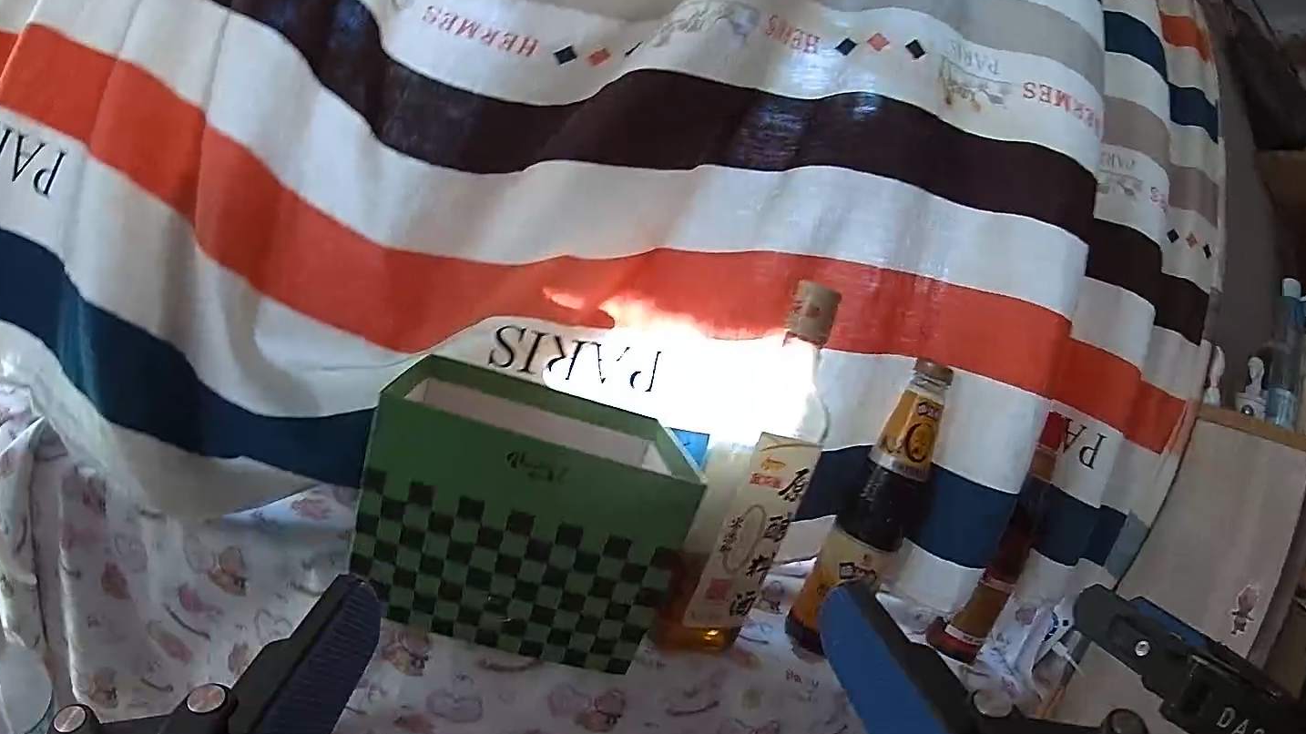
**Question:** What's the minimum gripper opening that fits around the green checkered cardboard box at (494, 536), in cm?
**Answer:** My estimate is 16.9cm.

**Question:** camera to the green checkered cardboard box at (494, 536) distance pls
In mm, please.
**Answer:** Approximately 280mm.

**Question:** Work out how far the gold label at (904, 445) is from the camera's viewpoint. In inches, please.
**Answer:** It's about 14.3in away.

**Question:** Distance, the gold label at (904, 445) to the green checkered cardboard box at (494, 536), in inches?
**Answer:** They're about 11.5in apart.

